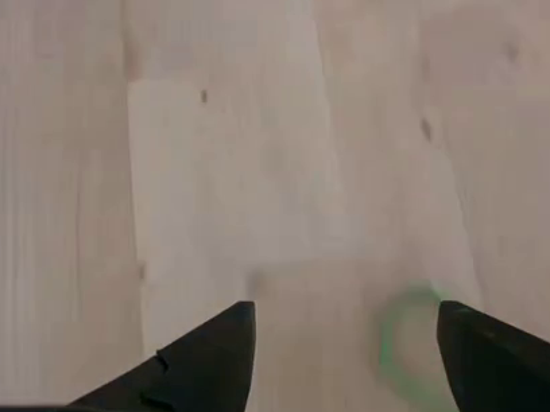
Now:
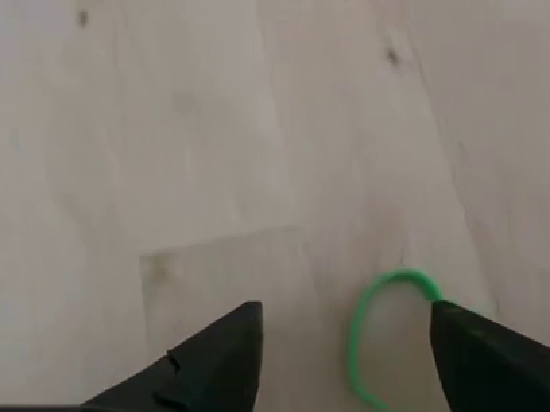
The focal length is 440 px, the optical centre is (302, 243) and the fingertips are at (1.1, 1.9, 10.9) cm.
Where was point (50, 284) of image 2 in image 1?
[188, 286]
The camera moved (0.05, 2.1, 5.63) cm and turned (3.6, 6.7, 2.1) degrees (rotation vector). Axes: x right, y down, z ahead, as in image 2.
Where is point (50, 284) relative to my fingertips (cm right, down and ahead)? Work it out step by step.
Match in image 1: (188, 286)
Lens distortion: small
Without the rotation = (188, 286) rotated by (-3.6, -6.7, -2.1) degrees = (132, 322)
Parallax in x = 132 − 50 = 82 px
Pixels from centre = 132 − 302 = -170 px
Depth = (focal length × move right − pixels from centre × move ahead) ÷ parallax = (440 × 0.05 − (-170) × 5.63) ÷ 82 = (22 − (-957.1)) ÷ 82 = 979.1 ÷ 82 = 11.9 cm
Right of the camera = (x − centre x) × depth ÷ focal length = (50 − 302) × 11.9 ÷ 440 = -6.8 cm
Down from the camera = (y − centre y) × depth ÷ focal length = (284 − 243) × 11.9 ÷ 440 = 1.1 cm
From the fingertips = (right, down, depth) − fingertips = (-6.8, 1.1, 11.9) − (1.1, 1.9, 10.9) = (-7.9, -0.8, 1.0) cm
If I closed now, would that point be between the fingertips? no
